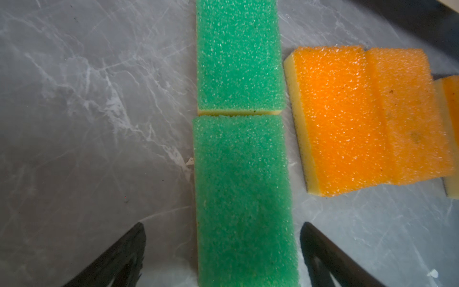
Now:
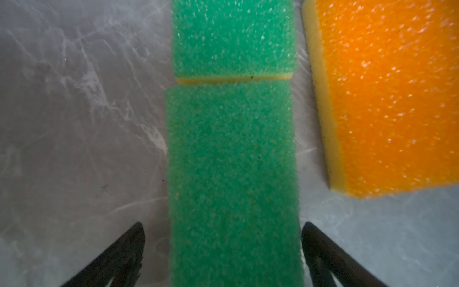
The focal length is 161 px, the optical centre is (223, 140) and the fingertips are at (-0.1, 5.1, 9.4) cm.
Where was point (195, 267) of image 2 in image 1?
[220, 260]
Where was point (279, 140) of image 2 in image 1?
[277, 157]
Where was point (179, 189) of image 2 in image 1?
[205, 197]
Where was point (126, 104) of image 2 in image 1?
[148, 127]
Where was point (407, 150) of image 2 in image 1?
[352, 163]
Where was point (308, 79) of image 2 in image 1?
[289, 112]
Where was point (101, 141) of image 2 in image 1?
[124, 159]
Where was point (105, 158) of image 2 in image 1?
[127, 175]
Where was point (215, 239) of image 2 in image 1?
[233, 236]
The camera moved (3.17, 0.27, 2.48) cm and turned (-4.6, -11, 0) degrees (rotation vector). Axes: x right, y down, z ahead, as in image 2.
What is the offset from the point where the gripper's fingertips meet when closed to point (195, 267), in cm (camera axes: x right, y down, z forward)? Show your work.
Same point in image 1: (220, 260)
Lens distortion: small
With the camera's turn undone = (220, 260) rotated by (4.6, 11, 0) degrees = (251, 243)
Disparity in x = 251 − 195 = 56 px
Pixels from centre = 251 − 223 = 28 px
Depth = (focal length × move right − pixels from centre × move ahead) / disparity = (161 × 3.17 − 28 × 2.48) / 56 = (510.37 − 69.44) / 56 = 440.93 / 56 = 7.9 cm
Right of the camera ≈ -1.4 cm
Down from the camera ≈ 5.8 cm
Offset = (right, down, depth) − fingertips = (-1.4, 5.8, 7.9) − (-0.1, 5.1, 9.4) = (-1.3, 0.7, -1.5) cm
If I closed now, would that point be between the fingertips? yes
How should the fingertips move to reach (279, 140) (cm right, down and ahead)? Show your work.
Same point in image 1: (277, 157)
Lens distortion: small
With the camera's turn undone = (277, 157) rotated by (4.6, 11, 0) degrees = (314, 145)
Disparity in x = 314 − 279 = 35 px
Pixels from centre = 314 − 223 = 91 px
Depth = (focal length × move right − pixels from centre × move ahead) / disparity = (161 × 3.17 − 91 × 2.48) / 35 = (510.37 − 225.68) / 35 = 284.69 / 35 = 8.1 cm
Right of the camera = (x − centre x) × depth / focal length = (279 − 223) × 8.1 / 161 = 2.8 cm
Down from the camera = (y − centre y) × depth / focal length = (140 − 140) × 8.1 / 161 = 0.0 cm
Offset = (right, down, depth) − fingertips = (2.8, 0.0, 8.1) − (-0.1, 5.1, 9.4) = (2.9, -5.1, -1.3) cm
If I closed now, would that point be between the fingertips? no
